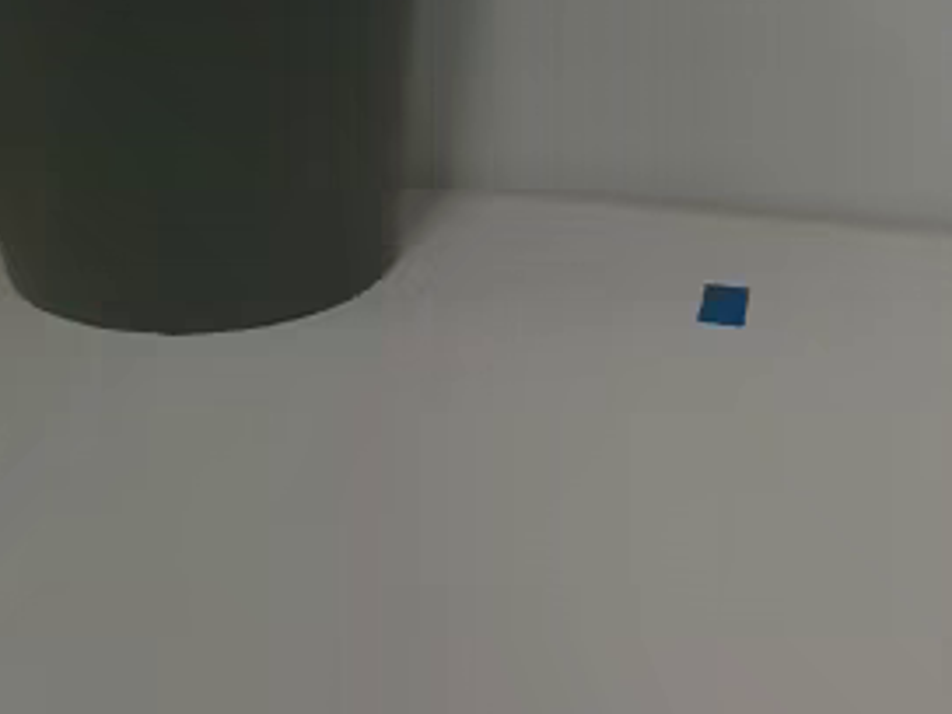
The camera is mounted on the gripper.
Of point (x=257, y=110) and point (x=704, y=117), point (x=704, y=117) is lower.
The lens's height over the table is 0.23 meters.
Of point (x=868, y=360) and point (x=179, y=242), point (x=179, y=242) is higher.
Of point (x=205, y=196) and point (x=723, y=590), point (x=205, y=196) is higher.
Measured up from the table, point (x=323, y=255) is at 0.02 meters.
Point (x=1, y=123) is 0.07 meters above the table.
